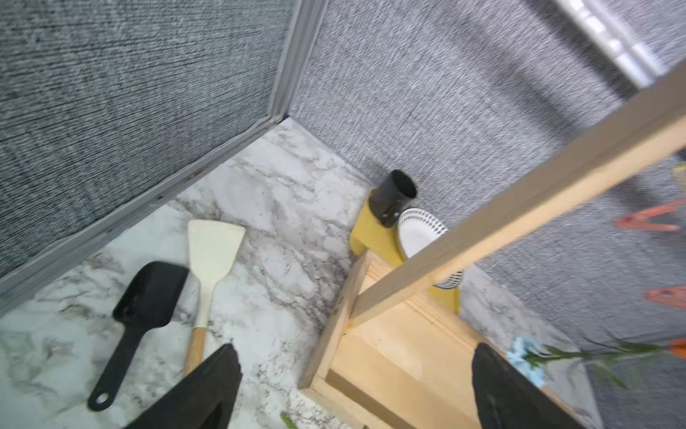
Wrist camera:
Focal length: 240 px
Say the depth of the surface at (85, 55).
approx. 24.5 cm
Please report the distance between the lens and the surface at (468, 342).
approx. 48.8 cm
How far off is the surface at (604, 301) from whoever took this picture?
approx. 65.9 cm
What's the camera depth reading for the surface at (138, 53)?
approx. 28.7 cm
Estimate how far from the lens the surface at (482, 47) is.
approx. 46.5 cm
